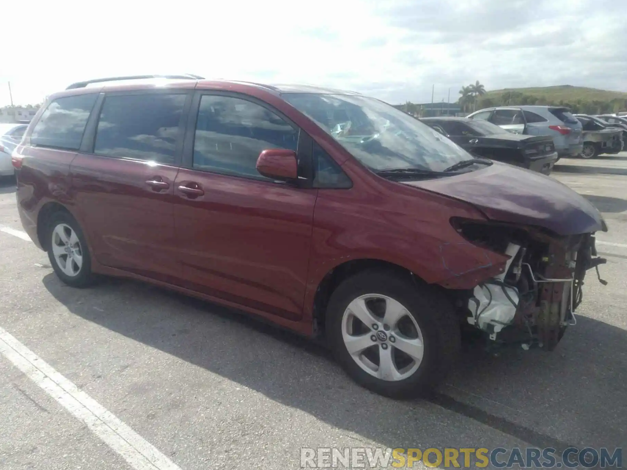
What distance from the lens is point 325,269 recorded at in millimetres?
3460

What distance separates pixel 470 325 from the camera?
10.9 feet

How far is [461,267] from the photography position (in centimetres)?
299

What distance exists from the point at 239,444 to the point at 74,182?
3024mm

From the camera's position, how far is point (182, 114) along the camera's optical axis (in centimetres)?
425

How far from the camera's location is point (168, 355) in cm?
399

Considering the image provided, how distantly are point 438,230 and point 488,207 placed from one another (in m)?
0.30

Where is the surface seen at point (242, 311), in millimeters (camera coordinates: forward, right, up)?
(4172, -514, -558)

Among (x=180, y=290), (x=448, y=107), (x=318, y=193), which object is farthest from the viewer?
(x=448, y=107)

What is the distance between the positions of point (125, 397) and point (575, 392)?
8.85 feet

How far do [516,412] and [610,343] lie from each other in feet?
4.24

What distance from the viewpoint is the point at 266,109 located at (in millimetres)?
3819

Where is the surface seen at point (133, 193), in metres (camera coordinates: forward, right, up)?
(4.43, -1.39, 0.32)

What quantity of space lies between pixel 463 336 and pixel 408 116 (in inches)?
80.1

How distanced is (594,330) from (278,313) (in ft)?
7.80

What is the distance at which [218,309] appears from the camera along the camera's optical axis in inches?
189

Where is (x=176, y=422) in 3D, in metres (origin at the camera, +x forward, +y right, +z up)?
(3.17, -0.76, -1.04)

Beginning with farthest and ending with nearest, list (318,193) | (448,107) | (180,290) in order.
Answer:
(448,107) → (180,290) → (318,193)

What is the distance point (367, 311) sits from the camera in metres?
3.35

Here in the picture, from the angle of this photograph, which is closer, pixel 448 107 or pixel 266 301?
pixel 266 301

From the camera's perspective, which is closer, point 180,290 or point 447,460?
point 447,460

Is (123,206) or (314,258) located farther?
(123,206)

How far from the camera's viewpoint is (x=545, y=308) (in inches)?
127
